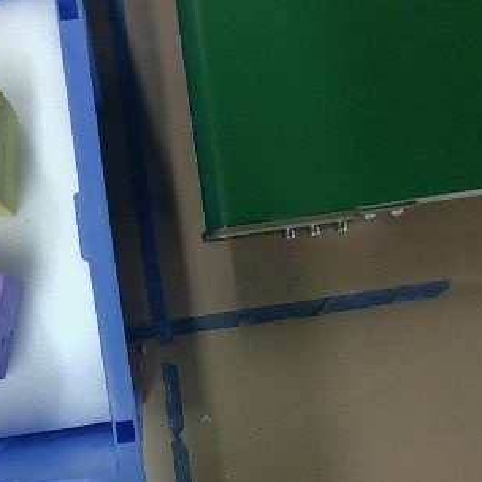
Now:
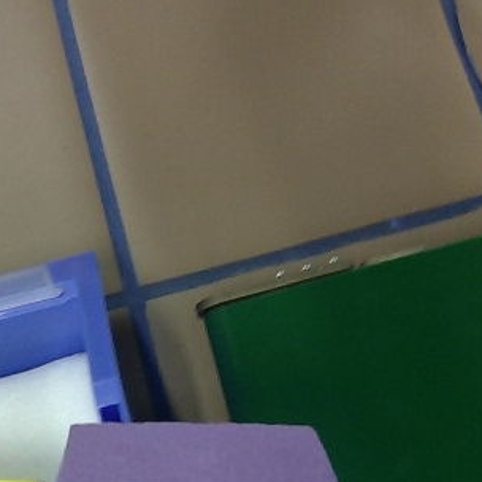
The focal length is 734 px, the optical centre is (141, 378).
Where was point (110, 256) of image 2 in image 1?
out of view
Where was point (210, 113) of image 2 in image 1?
out of view
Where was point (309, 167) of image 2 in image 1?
out of view
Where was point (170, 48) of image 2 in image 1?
out of view
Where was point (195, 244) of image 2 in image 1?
out of view
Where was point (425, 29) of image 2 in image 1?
out of view
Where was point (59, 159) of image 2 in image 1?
out of view
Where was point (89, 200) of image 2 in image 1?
out of view
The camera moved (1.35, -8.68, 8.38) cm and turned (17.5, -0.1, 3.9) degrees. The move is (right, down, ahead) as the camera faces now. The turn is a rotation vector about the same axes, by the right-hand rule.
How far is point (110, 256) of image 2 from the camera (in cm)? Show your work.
In image 1: out of view, so can't triangulate
Depth by eye ≈ 42.5 cm
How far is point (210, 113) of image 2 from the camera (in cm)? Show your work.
In image 1: out of view, so can't triangulate
Depth by eye ≈ 44.2 cm
